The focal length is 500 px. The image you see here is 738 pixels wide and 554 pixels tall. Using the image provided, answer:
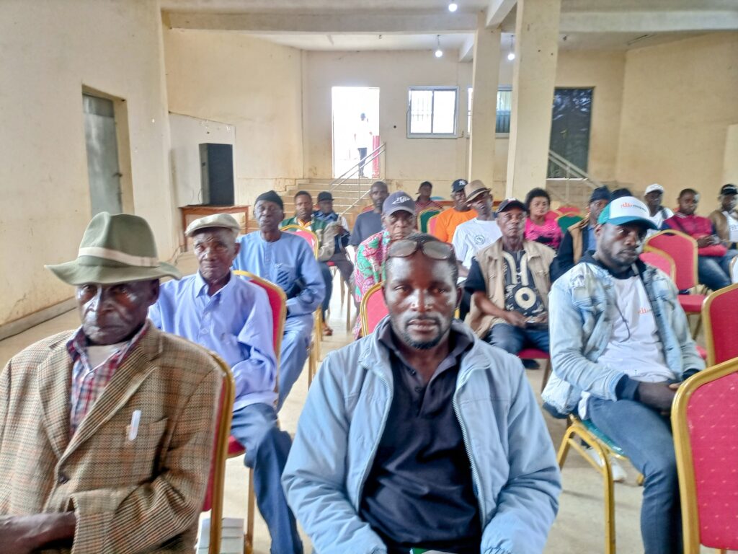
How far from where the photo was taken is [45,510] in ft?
3.64

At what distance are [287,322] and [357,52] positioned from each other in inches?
459

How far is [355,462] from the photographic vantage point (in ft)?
3.95

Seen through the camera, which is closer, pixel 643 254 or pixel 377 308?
pixel 377 308

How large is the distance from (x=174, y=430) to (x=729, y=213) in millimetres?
6121

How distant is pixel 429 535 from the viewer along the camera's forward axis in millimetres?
1165

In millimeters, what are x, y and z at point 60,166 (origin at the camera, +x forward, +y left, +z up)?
(5062, 3109, 1106)

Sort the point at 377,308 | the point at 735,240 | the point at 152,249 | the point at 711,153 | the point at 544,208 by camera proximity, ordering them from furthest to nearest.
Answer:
the point at 711,153 > the point at 735,240 > the point at 544,208 > the point at 377,308 > the point at 152,249

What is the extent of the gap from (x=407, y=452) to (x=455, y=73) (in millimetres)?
13202

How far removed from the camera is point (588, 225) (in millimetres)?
3664

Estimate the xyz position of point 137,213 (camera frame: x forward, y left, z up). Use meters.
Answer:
(6.77, 3.12, 0.86)

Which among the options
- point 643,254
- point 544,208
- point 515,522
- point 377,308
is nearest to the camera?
point 515,522

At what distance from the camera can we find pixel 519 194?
629 centimetres

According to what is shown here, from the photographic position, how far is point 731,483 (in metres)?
1.26

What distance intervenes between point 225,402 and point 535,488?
0.83m

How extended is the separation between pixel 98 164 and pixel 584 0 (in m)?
7.62

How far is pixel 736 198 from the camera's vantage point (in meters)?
5.34

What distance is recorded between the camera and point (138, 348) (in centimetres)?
121

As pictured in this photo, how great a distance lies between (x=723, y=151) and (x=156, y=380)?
39.2 feet

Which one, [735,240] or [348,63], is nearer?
[735,240]

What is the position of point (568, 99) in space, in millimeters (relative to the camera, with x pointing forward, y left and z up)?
(12539, -4987, 4430)

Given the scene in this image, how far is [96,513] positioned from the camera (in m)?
1.07

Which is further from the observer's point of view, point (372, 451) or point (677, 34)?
point (677, 34)
